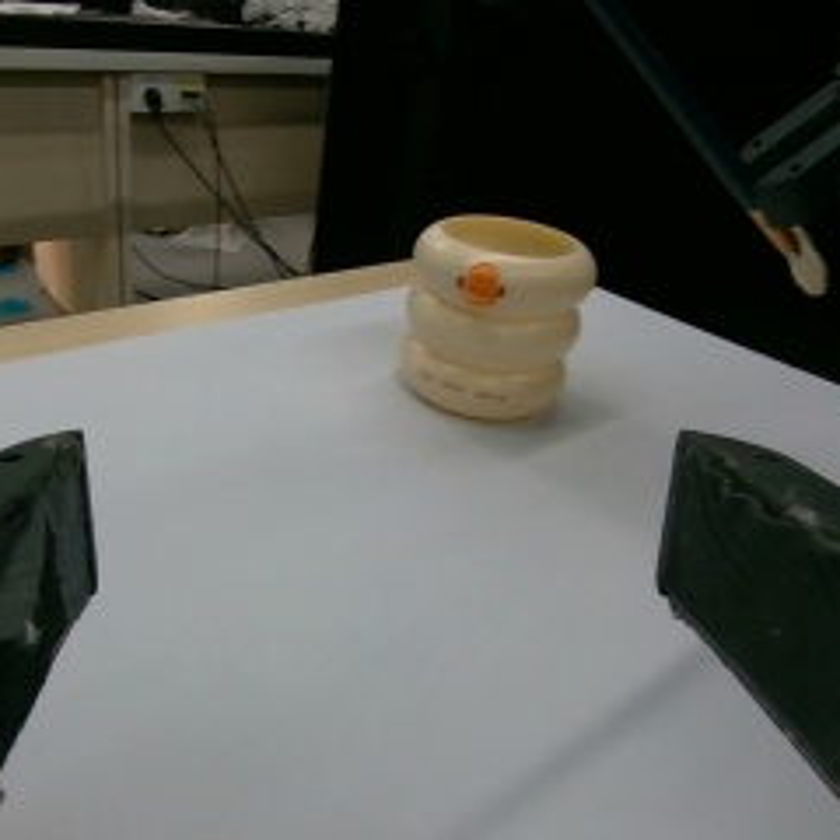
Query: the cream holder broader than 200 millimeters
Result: No.
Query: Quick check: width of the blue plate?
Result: Not in frame.
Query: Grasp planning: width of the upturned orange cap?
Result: Not visible.
